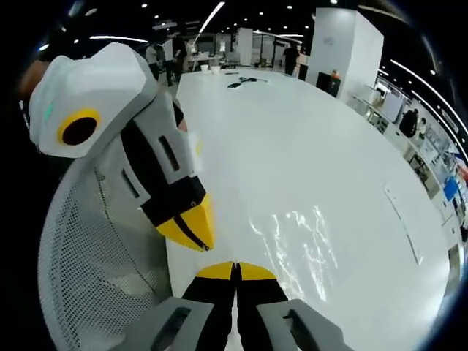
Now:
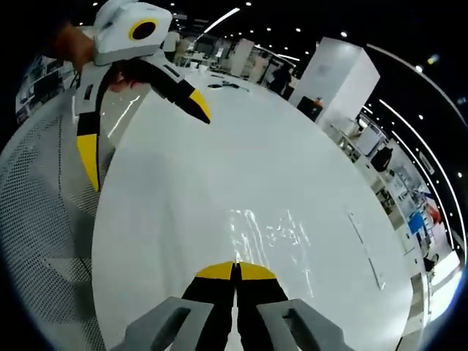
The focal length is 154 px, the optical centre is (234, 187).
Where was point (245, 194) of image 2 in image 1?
[290, 190]
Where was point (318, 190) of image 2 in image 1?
[353, 172]
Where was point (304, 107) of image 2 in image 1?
[323, 84]
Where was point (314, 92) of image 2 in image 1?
[328, 66]
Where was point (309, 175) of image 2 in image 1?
[343, 158]
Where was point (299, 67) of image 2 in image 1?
[305, 43]
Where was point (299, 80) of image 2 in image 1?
[309, 56]
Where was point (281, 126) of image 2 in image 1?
[307, 112]
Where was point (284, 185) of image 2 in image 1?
[323, 174]
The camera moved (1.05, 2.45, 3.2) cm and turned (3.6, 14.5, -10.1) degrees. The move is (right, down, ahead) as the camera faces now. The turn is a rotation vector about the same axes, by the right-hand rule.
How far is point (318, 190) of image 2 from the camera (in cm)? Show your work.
In image 1: (353, 172)
Lens distortion: too large to triangulate
Depth by eye ≈ 37.3 cm
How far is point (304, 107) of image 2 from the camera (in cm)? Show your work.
In image 1: (323, 84)
Lens distortion: too large to triangulate
Depth by eye ≈ 211.4 cm
